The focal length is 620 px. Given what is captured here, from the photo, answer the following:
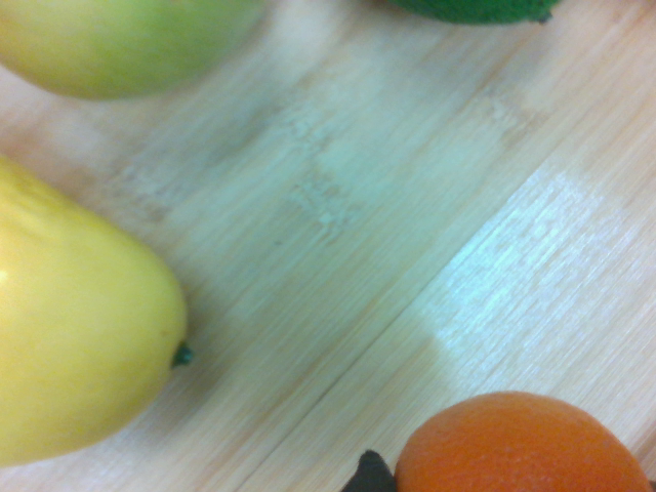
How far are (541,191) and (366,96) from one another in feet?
0.235

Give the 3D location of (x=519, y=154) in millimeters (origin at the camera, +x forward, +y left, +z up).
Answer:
(223, -68, 31)

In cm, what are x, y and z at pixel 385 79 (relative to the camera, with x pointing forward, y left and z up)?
(21.8, -2.0, 5.6)

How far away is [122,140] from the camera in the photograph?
20.6 centimetres

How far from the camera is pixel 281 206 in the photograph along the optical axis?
0.213 meters

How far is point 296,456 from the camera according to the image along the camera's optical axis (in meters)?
0.213

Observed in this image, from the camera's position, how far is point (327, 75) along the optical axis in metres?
0.215

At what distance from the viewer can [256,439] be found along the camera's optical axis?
8.32 inches

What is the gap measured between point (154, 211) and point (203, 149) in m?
0.027

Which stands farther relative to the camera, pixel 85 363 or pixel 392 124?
pixel 392 124

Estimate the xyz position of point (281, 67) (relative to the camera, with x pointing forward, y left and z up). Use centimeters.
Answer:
(21.3, 1.6, 5.9)

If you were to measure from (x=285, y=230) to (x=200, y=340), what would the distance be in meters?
0.047

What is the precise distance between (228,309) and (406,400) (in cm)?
7.0

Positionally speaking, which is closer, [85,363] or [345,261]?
[85,363]

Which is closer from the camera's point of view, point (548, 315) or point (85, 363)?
point (85, 363)

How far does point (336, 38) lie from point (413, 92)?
0.033 meters

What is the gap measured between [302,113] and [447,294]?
8.1 cm

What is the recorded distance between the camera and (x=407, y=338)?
0.718 ft

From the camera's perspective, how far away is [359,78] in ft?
0.711

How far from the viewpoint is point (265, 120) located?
21.3cm

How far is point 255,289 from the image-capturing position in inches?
8.35
